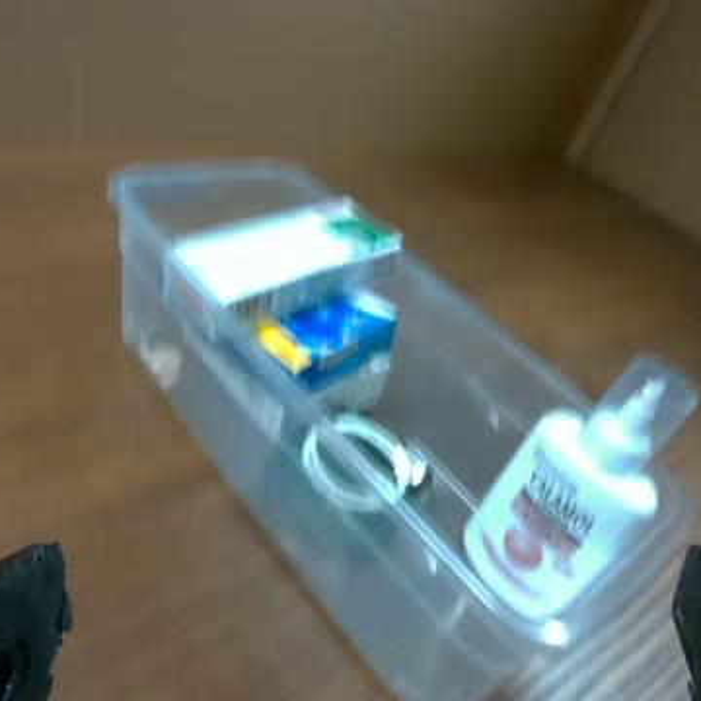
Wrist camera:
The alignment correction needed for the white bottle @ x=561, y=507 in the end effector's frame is 0.083 meters right and 0.113 meters down.
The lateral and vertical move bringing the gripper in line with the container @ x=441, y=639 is 0.025 meters right and 0.126 meters down.
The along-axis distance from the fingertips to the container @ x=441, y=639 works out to 0.092 meters.
